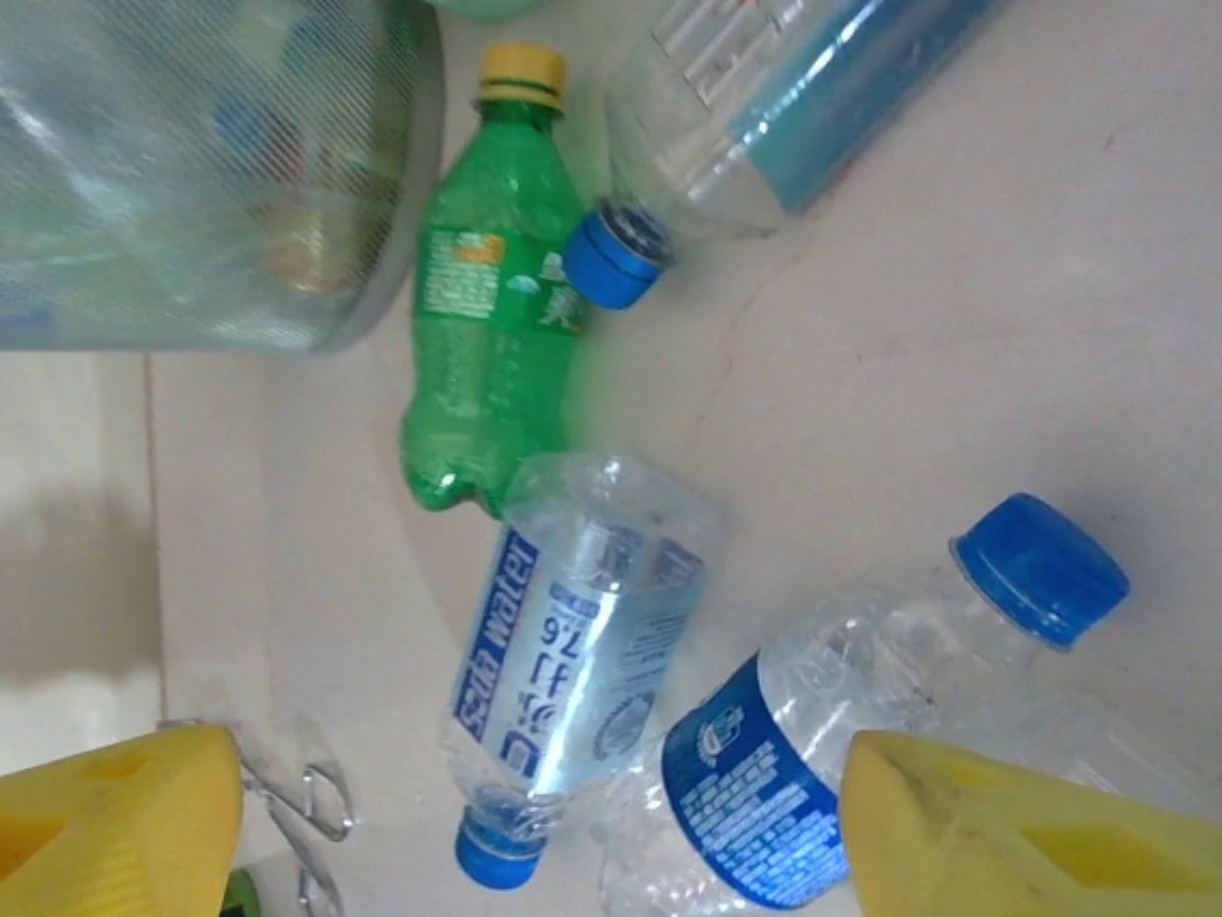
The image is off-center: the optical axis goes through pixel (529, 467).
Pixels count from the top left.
- I need the 3D location of the green bottle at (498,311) in the camera's coordinate frame (x right, y down, z forward). What is it in mm?
= [-10, -51, 277]
